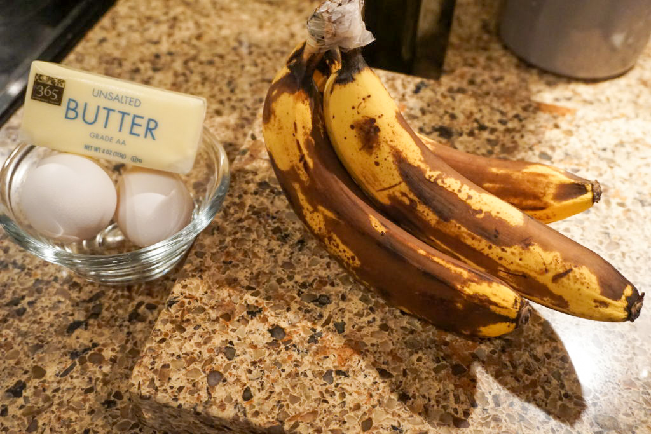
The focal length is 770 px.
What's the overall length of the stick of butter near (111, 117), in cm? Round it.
Probably 11 cm.
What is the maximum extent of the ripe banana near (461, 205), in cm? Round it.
21 cm, roughly.
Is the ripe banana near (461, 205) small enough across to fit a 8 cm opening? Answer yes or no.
yes
